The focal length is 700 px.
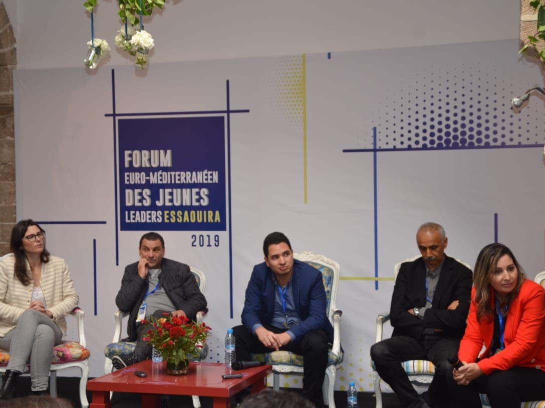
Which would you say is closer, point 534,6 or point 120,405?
point 534,6

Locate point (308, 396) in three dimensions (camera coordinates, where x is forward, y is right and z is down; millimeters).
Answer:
(4662, 238, 1279)

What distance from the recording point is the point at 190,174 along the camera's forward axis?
6.14 meters

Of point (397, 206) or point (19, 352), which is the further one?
point (397, 206)

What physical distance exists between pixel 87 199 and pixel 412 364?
10.9ft

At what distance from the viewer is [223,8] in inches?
240

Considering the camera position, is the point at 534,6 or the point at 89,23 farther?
the point at 89,23

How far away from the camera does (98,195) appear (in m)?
6.32

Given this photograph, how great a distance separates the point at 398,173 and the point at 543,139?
1.14 m

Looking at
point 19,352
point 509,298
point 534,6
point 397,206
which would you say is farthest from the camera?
point 397,206

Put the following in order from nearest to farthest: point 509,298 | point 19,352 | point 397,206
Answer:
point 509,298, point 19,352, point 397,206

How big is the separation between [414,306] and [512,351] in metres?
1.10

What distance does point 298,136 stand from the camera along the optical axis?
19.4 feet

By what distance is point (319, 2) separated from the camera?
19.3 feet

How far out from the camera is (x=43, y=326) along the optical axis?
16.0 feet

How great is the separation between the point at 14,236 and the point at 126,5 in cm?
323

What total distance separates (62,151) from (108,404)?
2.80 m

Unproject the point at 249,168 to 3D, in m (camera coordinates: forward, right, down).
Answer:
(6.01, -0.20, -0.30)

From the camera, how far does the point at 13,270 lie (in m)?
5.24

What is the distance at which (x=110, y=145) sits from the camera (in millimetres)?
6300

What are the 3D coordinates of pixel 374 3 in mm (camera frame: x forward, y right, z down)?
(5798, 841, -1660)

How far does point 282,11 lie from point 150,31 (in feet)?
4.01

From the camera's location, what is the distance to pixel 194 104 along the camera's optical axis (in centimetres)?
613
